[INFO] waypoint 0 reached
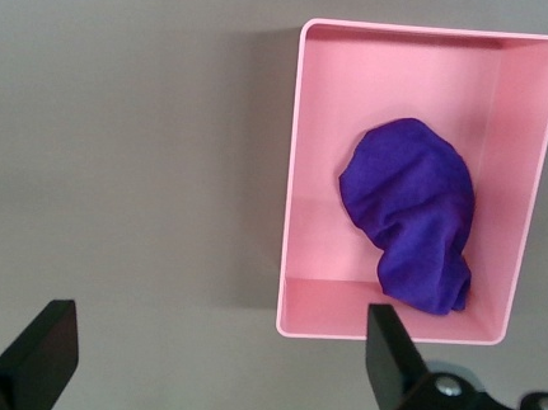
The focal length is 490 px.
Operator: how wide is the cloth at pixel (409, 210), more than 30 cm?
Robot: No
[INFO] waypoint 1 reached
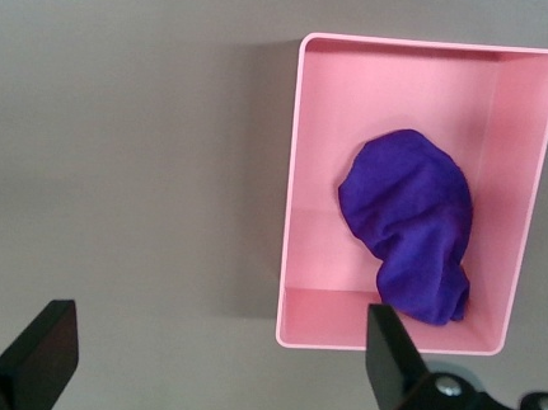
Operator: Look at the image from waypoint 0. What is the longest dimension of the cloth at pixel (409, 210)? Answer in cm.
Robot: 23.1 cm
